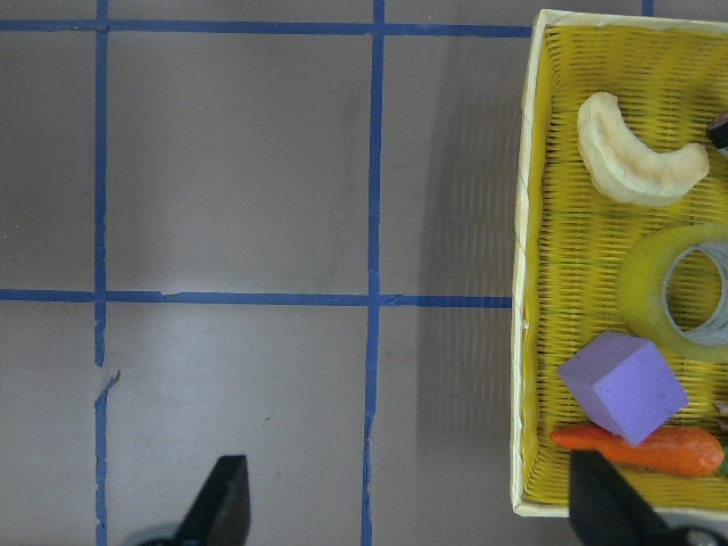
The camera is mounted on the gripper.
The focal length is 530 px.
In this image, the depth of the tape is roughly 42.1 centimetres.
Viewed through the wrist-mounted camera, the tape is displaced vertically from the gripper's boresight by 4.3 centimetres up.
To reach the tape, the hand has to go right.
